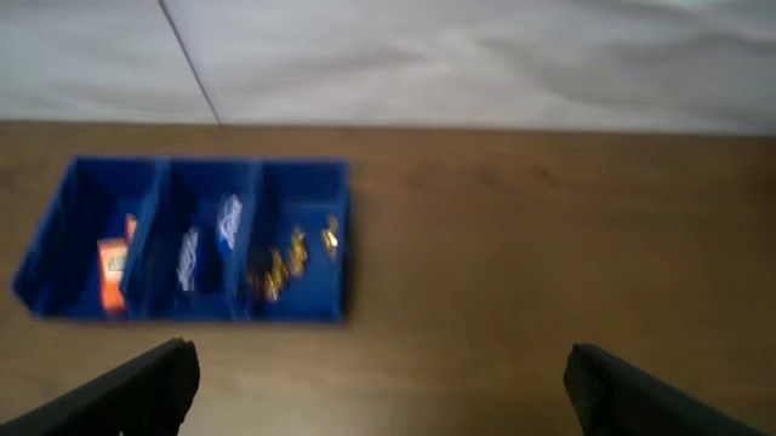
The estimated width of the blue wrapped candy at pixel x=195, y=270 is 3.7 cm.
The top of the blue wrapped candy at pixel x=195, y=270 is 3.9 cm above the table.
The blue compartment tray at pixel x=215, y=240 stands 8.3 cm high.
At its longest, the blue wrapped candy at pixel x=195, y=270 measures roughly 6.9 cm.
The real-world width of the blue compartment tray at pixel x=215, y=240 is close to 16.7 cm.
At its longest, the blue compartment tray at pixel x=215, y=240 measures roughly 29.2 cm.
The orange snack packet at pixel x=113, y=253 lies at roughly 40.0 cm from the camera.
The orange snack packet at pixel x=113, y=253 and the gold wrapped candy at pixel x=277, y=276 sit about 16.4 cm from each other.
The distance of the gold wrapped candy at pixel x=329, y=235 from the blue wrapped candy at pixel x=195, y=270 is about 14.6 cm.
